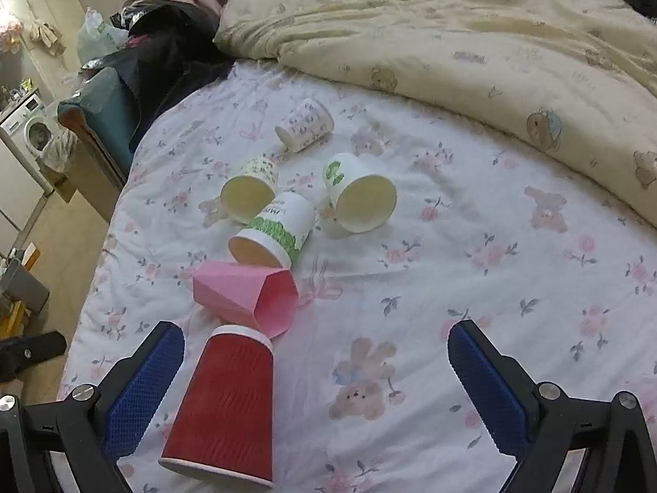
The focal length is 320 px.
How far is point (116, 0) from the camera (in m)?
1.118
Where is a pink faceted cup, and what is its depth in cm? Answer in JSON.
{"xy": [250, 298], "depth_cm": 26.6}
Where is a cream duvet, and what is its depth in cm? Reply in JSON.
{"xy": [538, 40], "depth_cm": 41.0}
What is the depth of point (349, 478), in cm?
18.8
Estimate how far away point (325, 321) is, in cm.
29.7
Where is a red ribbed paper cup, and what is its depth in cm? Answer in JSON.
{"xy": [223, 402], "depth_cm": 19.6}
